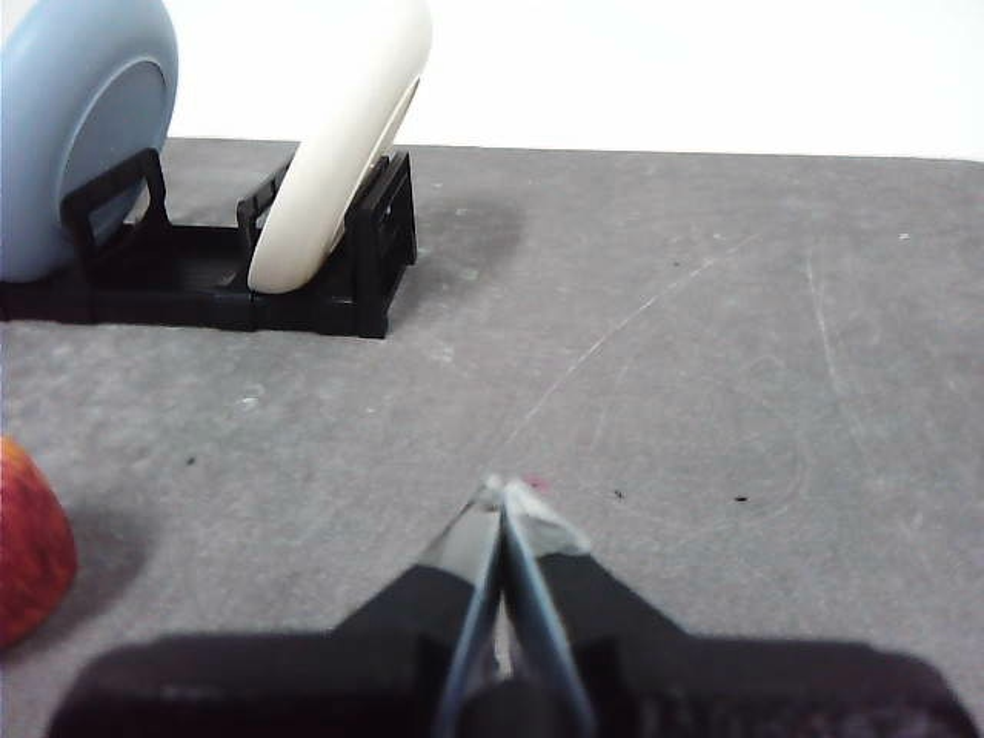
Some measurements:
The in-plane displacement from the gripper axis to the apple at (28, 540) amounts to 15.6 centimeters to the left and 6.4 centimeters down.
